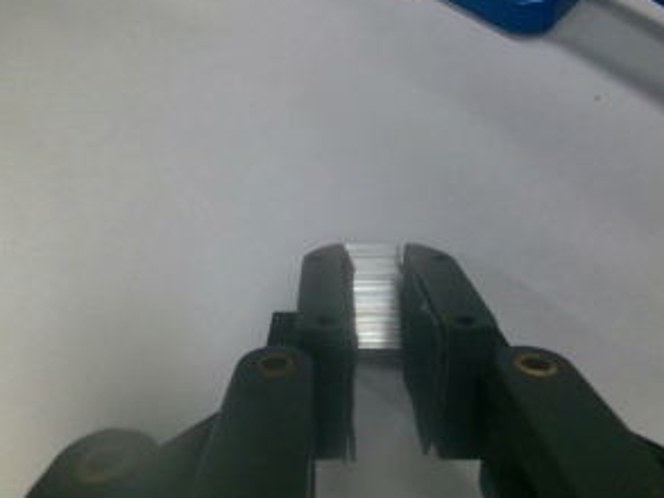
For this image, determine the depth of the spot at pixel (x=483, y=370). 7.2 cm
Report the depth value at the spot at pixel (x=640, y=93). 13.8 cm
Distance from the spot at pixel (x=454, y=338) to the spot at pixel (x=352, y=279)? 2.7 cm
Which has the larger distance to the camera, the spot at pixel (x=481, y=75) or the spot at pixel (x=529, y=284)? the spot at pixel (x=481, y=75)
